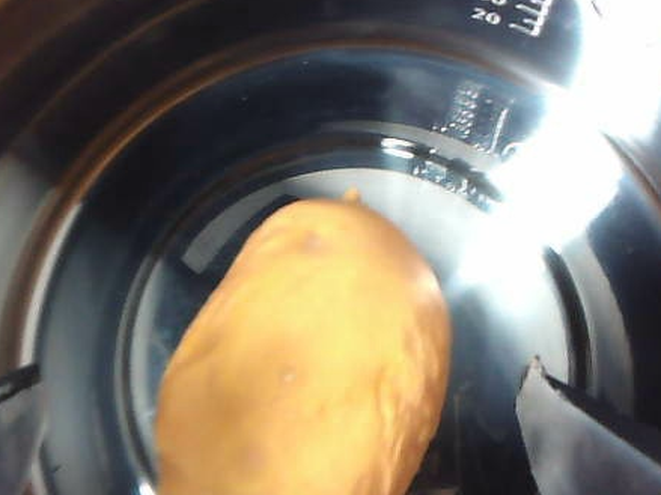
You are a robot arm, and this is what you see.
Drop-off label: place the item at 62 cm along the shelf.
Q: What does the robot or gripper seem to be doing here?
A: It seems to be reaching for or handling the orange-brown, potato-like object.
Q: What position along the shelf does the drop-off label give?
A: The label gives 62 cm along the shelf.
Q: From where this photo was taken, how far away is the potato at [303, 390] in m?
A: 0.133 m
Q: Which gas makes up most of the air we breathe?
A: Nitrogen
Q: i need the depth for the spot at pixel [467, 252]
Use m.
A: 0.200 m
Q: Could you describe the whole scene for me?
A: An elongated orange-brown object that looks like a potato sits in the middle of the view, over a dark, shiny round container. The container has white printed markings near the top, and a bright glare shines on the right. Parts of what look like gripper fingers show at the left and right edges.
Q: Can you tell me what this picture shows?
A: It shows a close-up of an orange-brown, potato-like object in or over a round, shiny glass-like container with white markings.
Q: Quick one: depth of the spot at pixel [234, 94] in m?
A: 0.193 m
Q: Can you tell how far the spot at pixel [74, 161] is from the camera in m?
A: 0.180 m
